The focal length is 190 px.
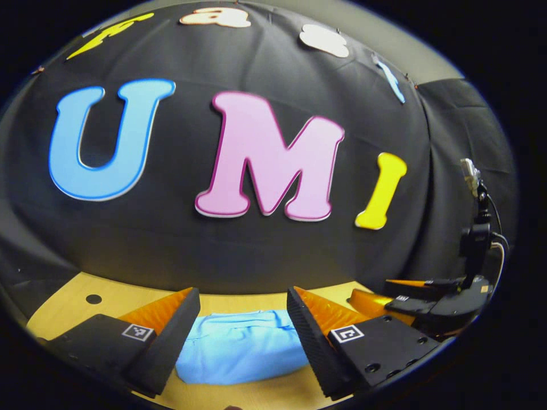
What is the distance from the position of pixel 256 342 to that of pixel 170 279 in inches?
11.43

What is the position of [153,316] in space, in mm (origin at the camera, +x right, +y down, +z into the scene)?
(-66, 74, 70)

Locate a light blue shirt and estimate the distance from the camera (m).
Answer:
[240, 346], 0.294 m

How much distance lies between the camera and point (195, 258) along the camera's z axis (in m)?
0.39

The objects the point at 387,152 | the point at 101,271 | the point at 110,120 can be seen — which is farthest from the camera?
the point at 387,152

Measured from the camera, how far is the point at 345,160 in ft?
1.51

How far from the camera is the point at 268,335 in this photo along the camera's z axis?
0.34 meters

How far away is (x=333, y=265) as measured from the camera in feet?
1.85

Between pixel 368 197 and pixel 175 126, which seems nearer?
pixel 175 126

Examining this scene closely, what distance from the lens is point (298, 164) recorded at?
41.0 cm

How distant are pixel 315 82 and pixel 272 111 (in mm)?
183

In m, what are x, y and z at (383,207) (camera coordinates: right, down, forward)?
(0.392, 0.008, 0.570)

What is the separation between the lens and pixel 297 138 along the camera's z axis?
39.5 centimetres

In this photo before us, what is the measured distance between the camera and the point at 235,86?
314 mm

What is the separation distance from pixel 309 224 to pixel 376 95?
572 mm

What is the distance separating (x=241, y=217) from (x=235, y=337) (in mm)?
336

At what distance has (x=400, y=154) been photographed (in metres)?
0.55

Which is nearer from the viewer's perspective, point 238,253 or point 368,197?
point 238,253
